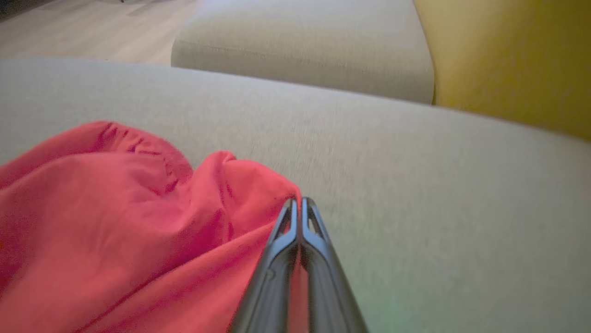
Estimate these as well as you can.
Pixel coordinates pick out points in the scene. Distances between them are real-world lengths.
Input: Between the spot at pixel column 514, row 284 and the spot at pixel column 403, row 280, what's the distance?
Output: ~6.8 cm.
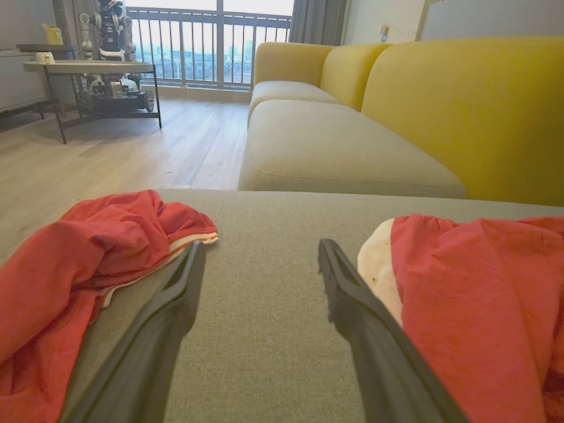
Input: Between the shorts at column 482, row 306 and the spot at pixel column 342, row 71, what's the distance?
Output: ~209.1 cm.
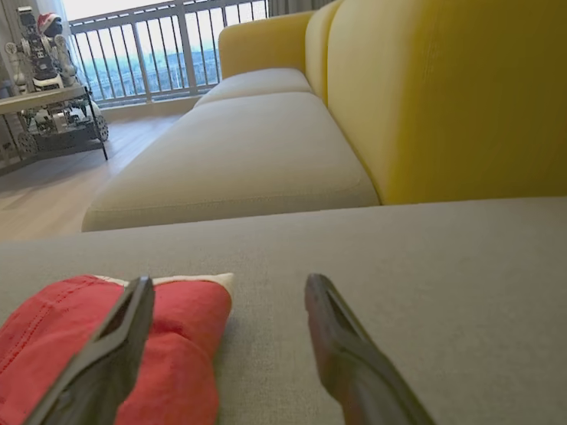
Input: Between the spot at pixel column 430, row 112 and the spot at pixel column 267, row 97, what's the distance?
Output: ~100.4 cm.
